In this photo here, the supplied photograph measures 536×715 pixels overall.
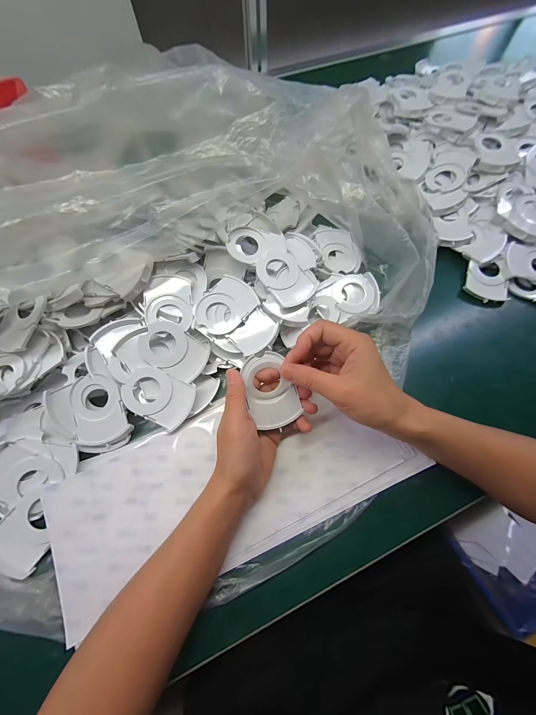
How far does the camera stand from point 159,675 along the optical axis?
0.204m

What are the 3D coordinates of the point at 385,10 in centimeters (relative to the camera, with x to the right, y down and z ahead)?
(65.2, -192.6, 148.8)

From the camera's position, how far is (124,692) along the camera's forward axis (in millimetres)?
185

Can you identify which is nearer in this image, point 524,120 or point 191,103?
point 191,103

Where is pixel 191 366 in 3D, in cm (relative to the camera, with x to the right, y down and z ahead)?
(-9.1, 1.0, 31.9)

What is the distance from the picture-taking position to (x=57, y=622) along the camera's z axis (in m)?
0.241

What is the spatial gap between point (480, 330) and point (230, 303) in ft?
1.083

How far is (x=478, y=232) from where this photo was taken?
39.4cm

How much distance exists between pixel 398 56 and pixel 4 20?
1.871 meters

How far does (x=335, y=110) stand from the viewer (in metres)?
0.349

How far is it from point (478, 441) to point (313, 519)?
6.73 inches

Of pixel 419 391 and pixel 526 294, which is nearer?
pixel 419 391

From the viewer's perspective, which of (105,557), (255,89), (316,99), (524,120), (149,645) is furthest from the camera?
(524,120)

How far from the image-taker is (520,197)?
397 mm

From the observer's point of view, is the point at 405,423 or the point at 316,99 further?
the point at 316,99

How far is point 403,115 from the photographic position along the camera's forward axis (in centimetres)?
45.5

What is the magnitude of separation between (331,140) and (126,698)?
2.274 feet

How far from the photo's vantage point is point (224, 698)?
0.310 metres

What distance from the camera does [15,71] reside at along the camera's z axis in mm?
697

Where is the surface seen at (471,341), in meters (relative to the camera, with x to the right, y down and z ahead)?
(0.264, -0.021, 0.348)

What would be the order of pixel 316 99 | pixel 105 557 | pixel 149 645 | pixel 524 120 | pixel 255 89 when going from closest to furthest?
pixel 149 645, pixel 105 557, pixel 255 89, pixel 316 99, pixel 524 120

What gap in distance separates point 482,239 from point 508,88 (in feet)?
0.894

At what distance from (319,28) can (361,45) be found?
0.955 feet
